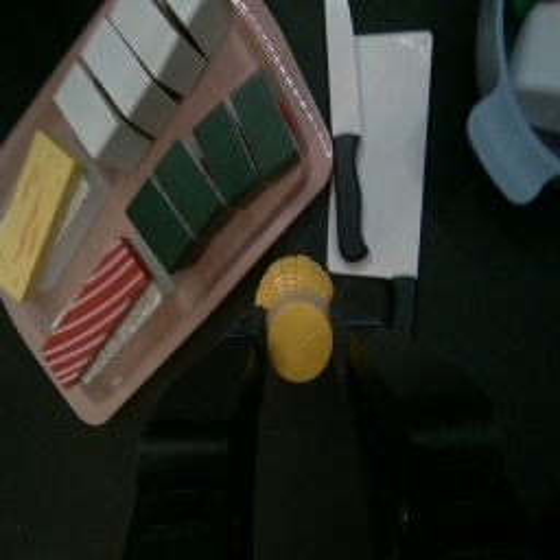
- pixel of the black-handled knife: (348, 169)
